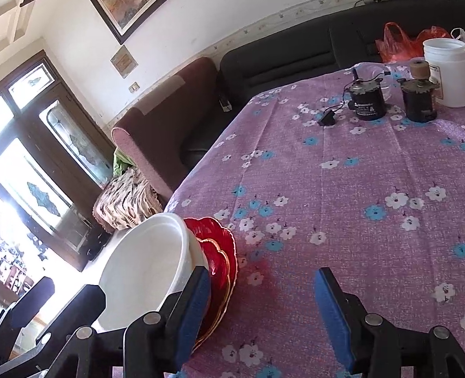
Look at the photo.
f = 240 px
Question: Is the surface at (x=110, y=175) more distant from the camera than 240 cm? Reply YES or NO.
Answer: YES

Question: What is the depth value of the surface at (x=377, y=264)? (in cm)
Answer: Somewhere near 18.8 cm.

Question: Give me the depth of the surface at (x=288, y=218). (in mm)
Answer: Around 296 mm.

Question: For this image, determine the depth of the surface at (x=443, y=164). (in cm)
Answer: The camera is 20.9 cm from the surface at (x=443, y=164).

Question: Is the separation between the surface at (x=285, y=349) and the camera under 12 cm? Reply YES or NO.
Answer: NO

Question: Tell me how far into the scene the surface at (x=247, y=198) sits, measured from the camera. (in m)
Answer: Somewhere near 0.369 m.

